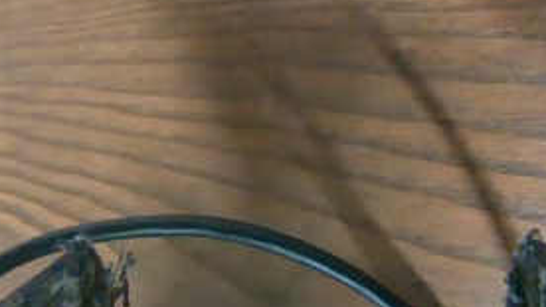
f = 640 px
Which would the camera see as farther away: the point at (319,288) or the point at (410,8)?
point at (319,288)

What's the camera's distance to the point at (473,28)? (Unit: cm) Leave out the unit.
16.2

At what distance from the camera does the point at (489,14) appear? (Unit: cm) Leave out the unit.
15.9

i need the depth for the point at (194,296)
(Unit: cm) Leave out the unit.
25.0

The point at (115,40) and the point at (291,222): which of them is farther from the lens?
point at (115,40)

How far is the point at (319,288) located from the point at (473,28)? (Unit: cm) Leave out the unit.
9.4

Compute the norm of the vector from the point at (115,40) to the point at (291,222). (Unit: cm) Leave out the unit.
12.0

